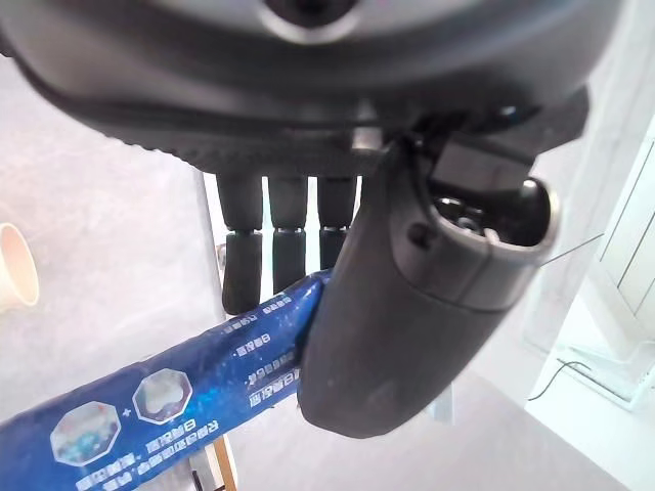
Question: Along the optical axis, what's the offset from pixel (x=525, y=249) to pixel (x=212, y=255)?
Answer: 35.0 centimetres

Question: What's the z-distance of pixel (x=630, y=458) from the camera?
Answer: 121.2 centimetres

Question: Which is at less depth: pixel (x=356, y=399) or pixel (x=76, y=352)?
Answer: pixel (x=356, y=399)

